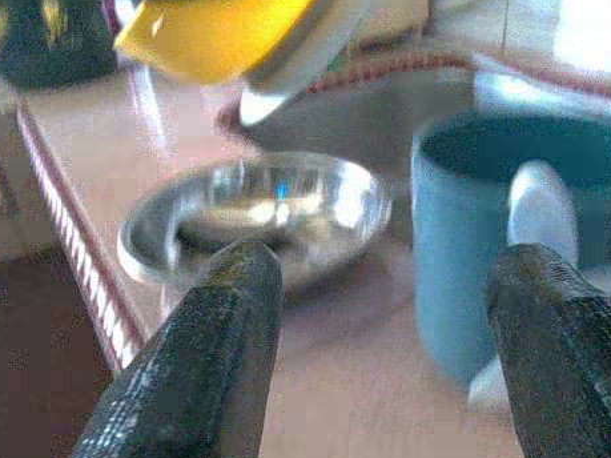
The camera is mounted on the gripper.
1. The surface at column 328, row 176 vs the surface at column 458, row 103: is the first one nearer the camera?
Yes
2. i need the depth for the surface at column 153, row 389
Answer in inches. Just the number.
2.4
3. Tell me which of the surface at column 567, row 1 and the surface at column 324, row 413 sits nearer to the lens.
surface at column 324, row 413
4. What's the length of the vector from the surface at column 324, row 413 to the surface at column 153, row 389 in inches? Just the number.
6.3
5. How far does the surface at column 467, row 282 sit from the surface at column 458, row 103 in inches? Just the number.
21.5
